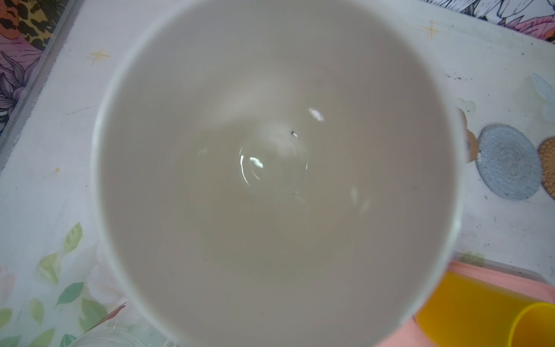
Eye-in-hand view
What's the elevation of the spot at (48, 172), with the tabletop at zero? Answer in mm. 0 millimeters
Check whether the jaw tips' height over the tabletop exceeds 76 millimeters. yes
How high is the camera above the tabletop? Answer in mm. 252 millimeters
